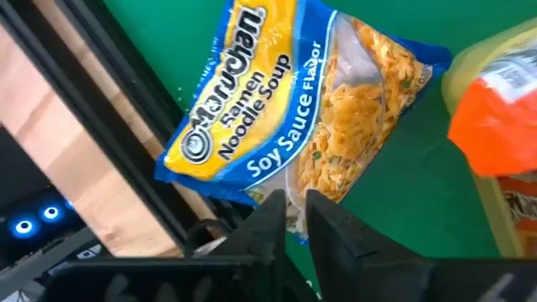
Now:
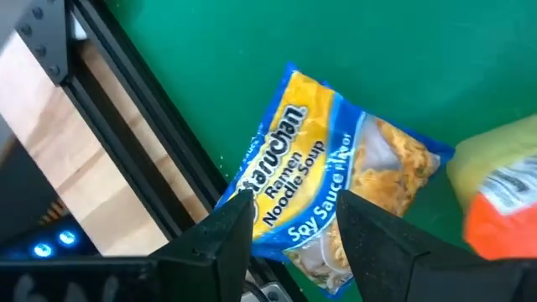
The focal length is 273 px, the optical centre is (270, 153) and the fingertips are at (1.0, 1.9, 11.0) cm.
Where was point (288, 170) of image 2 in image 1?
[247, 93]
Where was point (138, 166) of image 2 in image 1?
[91, 105]
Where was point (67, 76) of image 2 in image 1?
out of view
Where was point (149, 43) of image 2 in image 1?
out of view
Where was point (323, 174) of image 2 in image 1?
[289, 97]
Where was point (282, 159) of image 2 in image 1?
[240, 80]
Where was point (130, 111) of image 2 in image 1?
[76, 41]
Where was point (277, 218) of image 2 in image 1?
[234, 150]
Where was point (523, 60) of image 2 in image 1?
out of view
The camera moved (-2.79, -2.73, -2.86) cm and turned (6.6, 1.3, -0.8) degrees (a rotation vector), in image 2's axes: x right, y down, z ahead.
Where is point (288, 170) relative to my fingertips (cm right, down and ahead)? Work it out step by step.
Match in image 1: (247, 93)
Lens distortion: small
Corrected for the turn = (247, 93) rotated by (-6.6, -1.3, 0.8) degrees = (242, 125)
Parallax in x = 242 - 288 = -46 px
Pixels from centre = 242 - 270 = -28 px
Depth = (focal length * move right - pixels from centre * move ahead) / parallax = (273 * (-2.79) - (-28) * (-2.86)) / (-46) = (-761.67 - 80.08) / (-46) = -841.75 / (-46) = 18.3 cm
Right of the camera = (x - centre x) * depth / focal length = (288 - 270) * 18.3 / 273 = 1.2 cm
Down from the camera = (y - centre y) * depth / focal length = (170 - 153) * 18.3 / 273 = 1.1 cm
From the fingertips = (right, down, depth) - fingertips = (1.2, 1.1, 18.3) - (1.0, 1.9, 11.0) = (0.2, -0.8, 7.3) cm
Would closing now pinch that exact spot? no
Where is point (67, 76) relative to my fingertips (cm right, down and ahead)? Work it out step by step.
Match in image 1: out of view, so can't triangulate
Depth: about 22.1 cm
Right of the camera: about -16.7 cm
Down from the camera: about -6.3 cm
From the fingertips = (right, down, depth) - fingertips = (-16.7, -6.3, 22.1) - (1.0, 1.9, 11.0) = (-17.7, -8.2, 11.1) cm
Would closing now pinch that exact spot? no
